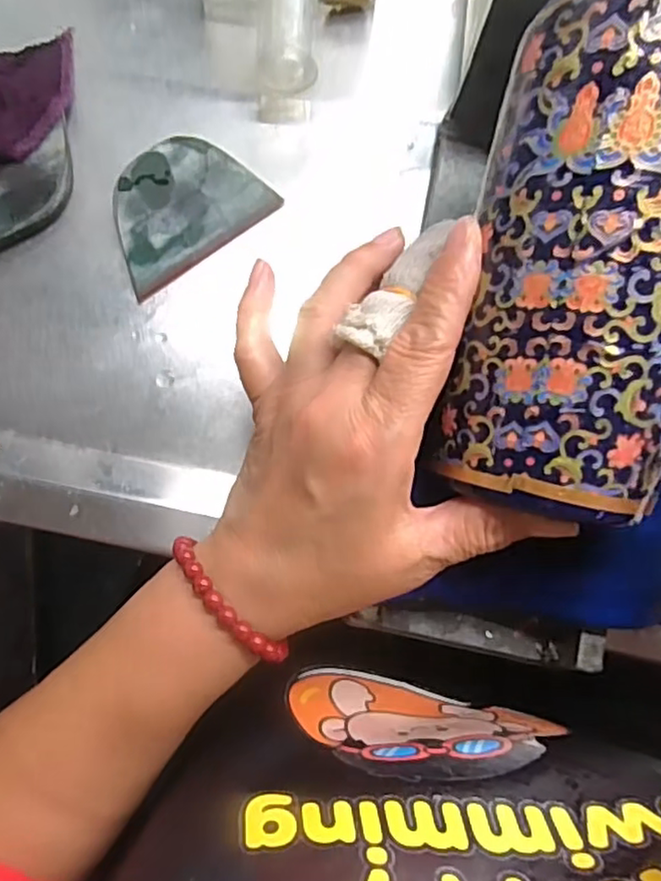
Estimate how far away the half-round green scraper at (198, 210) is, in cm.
32.3
